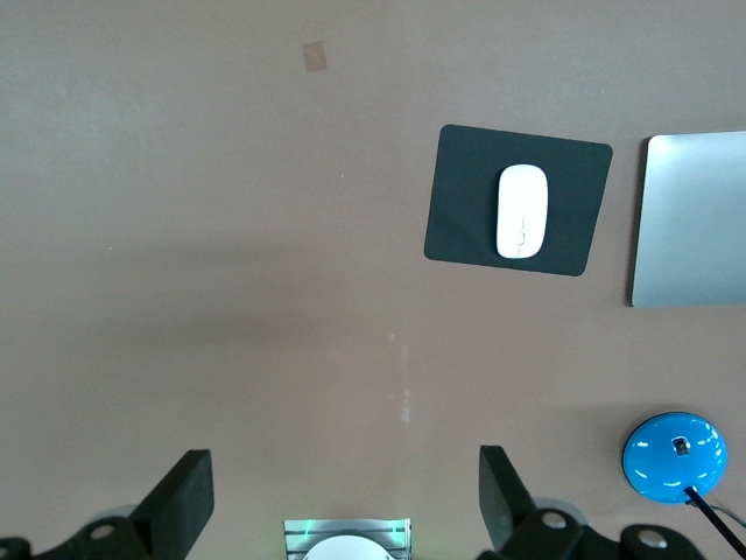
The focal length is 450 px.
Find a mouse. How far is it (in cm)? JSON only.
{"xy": [521, 186], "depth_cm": 52.9}
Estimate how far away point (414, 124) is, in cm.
53.0
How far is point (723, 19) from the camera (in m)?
0.50
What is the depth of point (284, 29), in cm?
50.4
